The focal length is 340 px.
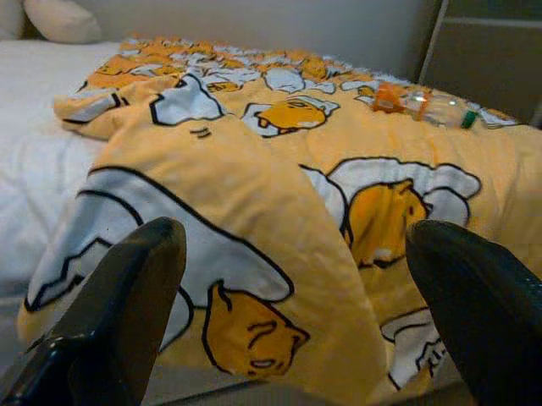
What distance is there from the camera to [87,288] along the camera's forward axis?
6.5 centimetres

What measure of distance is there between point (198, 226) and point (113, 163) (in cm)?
10.4

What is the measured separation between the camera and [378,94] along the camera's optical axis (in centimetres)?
66.1

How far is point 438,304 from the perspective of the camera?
0.287 feet

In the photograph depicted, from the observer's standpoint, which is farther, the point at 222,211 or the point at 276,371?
the point at 276,371

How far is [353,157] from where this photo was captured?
0.49 metres

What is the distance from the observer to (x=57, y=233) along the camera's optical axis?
0.33 metres

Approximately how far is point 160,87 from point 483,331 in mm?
486

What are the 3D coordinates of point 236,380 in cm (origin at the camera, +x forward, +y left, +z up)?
(51.0, 5.0, -26.5)

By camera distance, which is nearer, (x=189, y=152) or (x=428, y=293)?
(x=428, y=293)

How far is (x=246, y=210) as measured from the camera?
0.36m

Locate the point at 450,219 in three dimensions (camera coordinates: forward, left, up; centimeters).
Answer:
(49.5, -25.9, -2.8)

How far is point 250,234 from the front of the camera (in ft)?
1.22

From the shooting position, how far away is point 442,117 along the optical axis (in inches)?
24.56

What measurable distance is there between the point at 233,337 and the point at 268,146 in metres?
0.23

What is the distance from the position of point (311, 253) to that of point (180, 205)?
14.9 cm

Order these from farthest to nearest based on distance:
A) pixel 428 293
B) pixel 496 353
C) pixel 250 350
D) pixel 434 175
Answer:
pixel 434 175, pixel 250 350, pixel 428 293, pixel 496 353

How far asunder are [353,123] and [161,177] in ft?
1.18

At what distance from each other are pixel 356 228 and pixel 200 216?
0.20 metres

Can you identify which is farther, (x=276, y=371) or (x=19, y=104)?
(x=19, y=104)

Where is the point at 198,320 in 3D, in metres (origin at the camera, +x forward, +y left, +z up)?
(0.392, 0.081, -0.137)

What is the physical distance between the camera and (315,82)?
2.799 feet

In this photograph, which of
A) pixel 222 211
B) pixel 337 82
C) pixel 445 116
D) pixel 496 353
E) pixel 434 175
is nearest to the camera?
pixel 496 353
